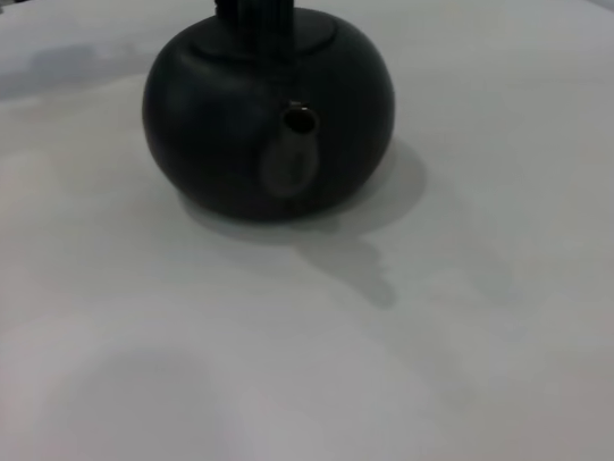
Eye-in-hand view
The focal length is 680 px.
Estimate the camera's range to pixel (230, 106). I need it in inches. 12.2 inches
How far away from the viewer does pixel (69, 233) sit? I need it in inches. 14.2 inches
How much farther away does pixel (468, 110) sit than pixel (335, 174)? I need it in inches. 4.7 inches
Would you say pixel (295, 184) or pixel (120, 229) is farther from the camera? pixel (120, 229)
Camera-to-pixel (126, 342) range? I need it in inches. 11.6 inches
